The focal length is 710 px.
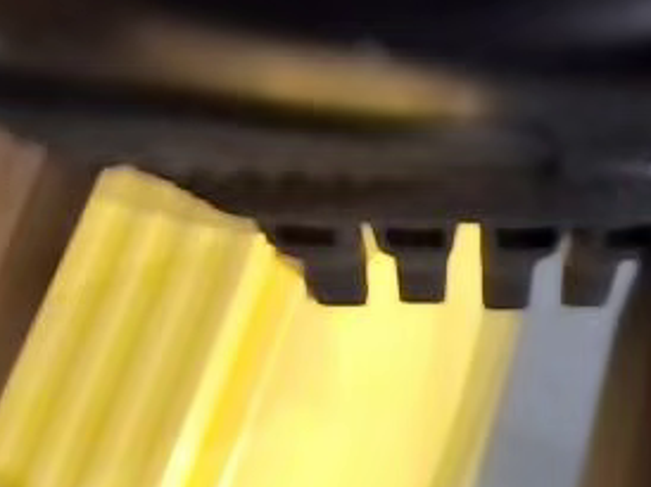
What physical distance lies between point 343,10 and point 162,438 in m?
0.129

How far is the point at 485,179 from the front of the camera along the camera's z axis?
61 mm

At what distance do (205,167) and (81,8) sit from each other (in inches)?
0.60

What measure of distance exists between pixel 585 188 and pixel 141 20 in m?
0.037

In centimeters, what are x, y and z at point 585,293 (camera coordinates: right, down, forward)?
(4.5, 0.8, 11.7)

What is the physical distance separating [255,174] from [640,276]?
0.121 ft

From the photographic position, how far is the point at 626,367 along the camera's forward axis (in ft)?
0.200

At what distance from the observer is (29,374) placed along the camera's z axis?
16.9cm

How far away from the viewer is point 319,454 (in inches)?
8.68

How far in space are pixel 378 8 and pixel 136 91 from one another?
1.7cm

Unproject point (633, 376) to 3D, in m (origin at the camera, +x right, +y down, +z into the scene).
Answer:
(0.027, 0.012, 0.059)

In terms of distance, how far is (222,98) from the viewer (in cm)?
5.2

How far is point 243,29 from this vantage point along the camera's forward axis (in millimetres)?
49

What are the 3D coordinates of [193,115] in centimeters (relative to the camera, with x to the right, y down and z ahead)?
(-0.8, -0.8, 5.4)

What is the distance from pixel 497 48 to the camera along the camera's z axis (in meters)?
0.046

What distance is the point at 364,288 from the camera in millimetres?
125

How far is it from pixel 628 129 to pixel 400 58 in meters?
0.017

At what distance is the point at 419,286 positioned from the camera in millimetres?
138
